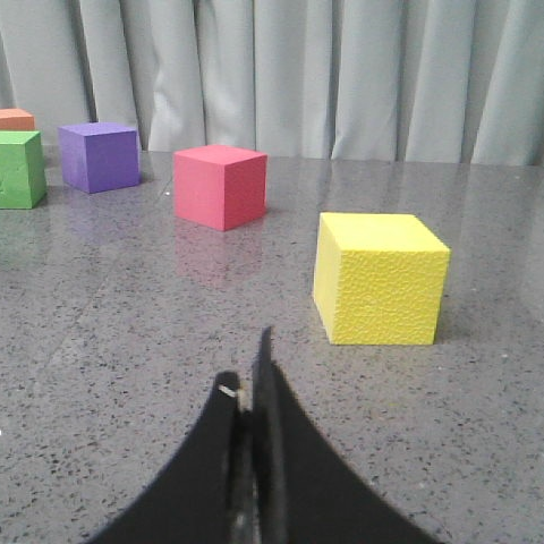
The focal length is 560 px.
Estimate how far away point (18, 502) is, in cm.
21.1
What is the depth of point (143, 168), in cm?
68.1
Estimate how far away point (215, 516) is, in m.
0.067
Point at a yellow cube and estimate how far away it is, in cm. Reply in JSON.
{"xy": [381, 269], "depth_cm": 30.2}
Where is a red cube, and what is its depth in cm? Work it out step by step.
Location: (219, 180)
Edges: (175, 188), (264, 188)
Apparent span = 264 - 175 = 89 px
Actual span: about 8.2 cm
Depth = focal length * actual span / apparent span = 560 * 8.2 / 89 = 51.6 cm
